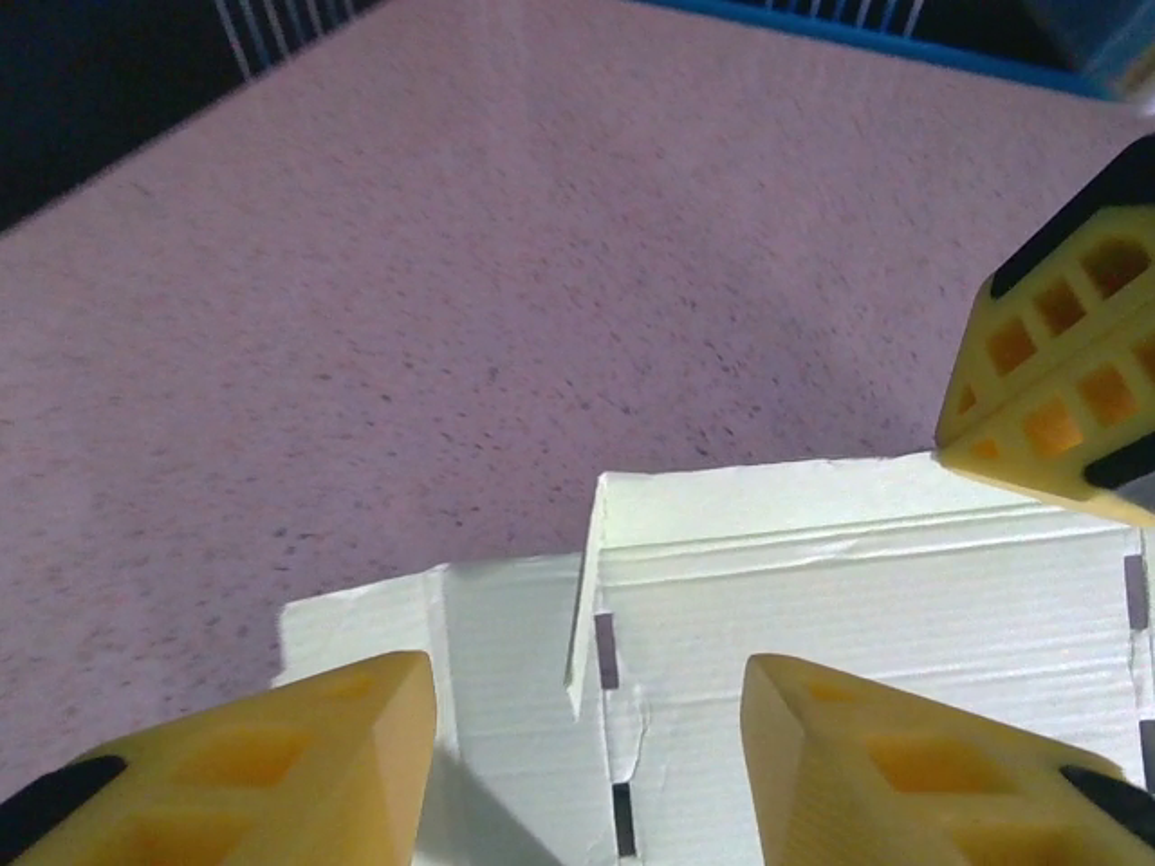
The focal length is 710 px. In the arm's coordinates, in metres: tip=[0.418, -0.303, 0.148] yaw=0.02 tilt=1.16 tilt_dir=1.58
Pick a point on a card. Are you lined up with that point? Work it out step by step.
Card: pixel (868, 598)
Going straight down, the gripper lands at: (584, 844)
Offset right in the picture ≈ 0.074 m
Offset up in the picture ≈ 0.051 m
Picture right, in the arm's axes = (cos(yaw), sin(yaw)) = (cos(0.02), sin(0.02)) = (1.000, 0.020)
Picture up, in the arm's axes = (-sin(yaw), cos(yaw)) = (-0.020, 1.000)
Move = offset right × picture right + offset up × picture up = 0.074 × (1.000, 0.020) + 0.051 × (-0.020, 1.000) = (0.073, 0.052) m
Target = tip + move = (0.418, -0.303) + (0.073, 0.052) = (0.491, -0.251) m
Distance to move = √(0.073² + 0.052²) = 0.090 m
Lined up (within 0.02 m)? 0.090 ≥ 0.02, so no
